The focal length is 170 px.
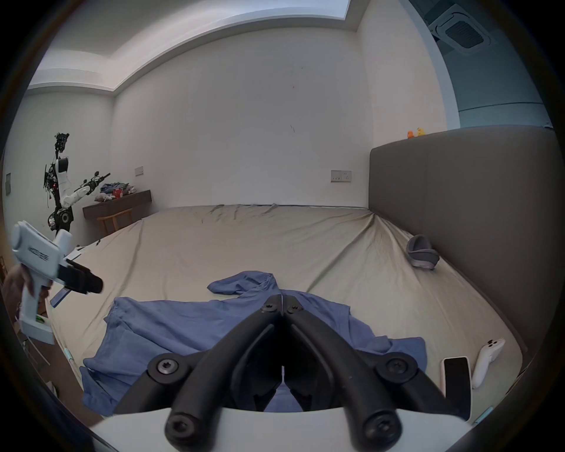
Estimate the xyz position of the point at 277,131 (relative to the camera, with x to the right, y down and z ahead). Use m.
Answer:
(-0.041, -0.779, 1.240)

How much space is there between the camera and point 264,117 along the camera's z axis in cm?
120.5

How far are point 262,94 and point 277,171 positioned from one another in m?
0.709

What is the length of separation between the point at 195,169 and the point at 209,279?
1.324 metres

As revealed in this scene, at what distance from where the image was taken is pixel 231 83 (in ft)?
3.619

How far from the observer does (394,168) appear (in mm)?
818

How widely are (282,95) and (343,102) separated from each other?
0.521m

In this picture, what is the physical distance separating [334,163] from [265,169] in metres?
0.577

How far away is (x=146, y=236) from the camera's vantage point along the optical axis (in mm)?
777

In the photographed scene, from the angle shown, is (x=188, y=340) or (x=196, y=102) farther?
(x=196, y=102)

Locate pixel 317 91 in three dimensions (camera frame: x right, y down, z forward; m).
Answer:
(0.292, -1.131, 1.087)

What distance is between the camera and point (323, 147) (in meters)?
1.245

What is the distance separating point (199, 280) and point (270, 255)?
262 mm

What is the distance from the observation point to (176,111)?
3.952 feet

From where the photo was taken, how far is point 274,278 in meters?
0.432

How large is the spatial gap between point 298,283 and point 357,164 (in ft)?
3.948

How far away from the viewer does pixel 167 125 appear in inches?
49.62

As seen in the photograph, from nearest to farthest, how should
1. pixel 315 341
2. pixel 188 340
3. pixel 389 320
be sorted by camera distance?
1. pixel 315 341
2. pixel 188 340
3. pixel 389 320

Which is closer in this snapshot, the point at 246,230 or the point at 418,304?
the point at 418,304

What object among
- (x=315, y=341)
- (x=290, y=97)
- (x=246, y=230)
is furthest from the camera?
(x=290, y=97)

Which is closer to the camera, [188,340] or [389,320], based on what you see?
[188,340]

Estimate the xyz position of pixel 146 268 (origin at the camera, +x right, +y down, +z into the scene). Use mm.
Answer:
(-509, 159, 477)

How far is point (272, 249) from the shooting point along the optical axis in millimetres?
647
